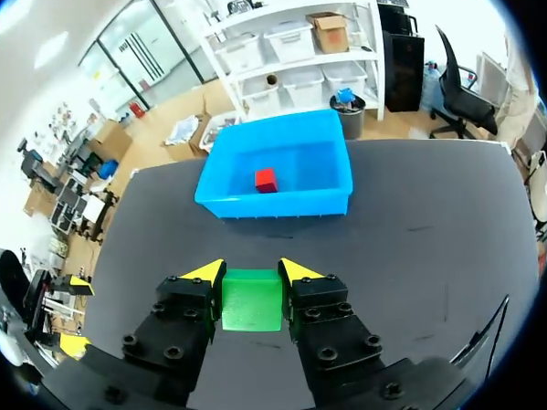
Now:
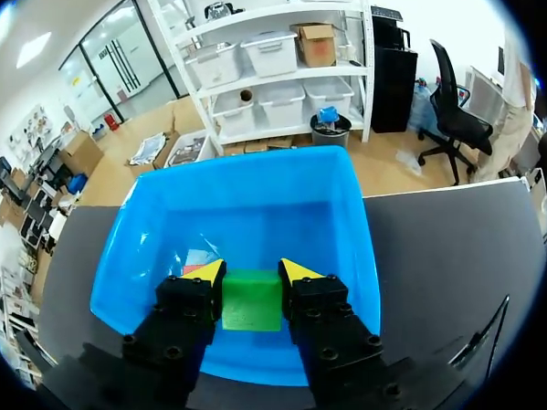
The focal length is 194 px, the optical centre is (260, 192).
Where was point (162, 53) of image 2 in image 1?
[183, 42]
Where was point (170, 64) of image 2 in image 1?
[190, 51]
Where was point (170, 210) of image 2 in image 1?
[238, 153]
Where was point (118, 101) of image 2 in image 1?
[141, 90]
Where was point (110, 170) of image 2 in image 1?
[140, 154]
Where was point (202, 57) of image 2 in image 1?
[230, 47]
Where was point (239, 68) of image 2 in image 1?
[263, 55]
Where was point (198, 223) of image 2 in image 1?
[259, 157]
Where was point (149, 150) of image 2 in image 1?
[183, 131]
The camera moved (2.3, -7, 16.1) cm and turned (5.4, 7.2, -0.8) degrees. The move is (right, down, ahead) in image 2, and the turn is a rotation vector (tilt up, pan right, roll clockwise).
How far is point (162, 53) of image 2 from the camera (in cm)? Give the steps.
Same point in image 1: (183, 42)
Lens distortion: too large to triangulate
Depth by eye: about 216.9 cm
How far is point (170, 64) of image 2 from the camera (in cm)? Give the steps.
Same point in image 1: (190, 51)
Lens distortion: too large to triangulate
Depth by eye: about 236.6 cm
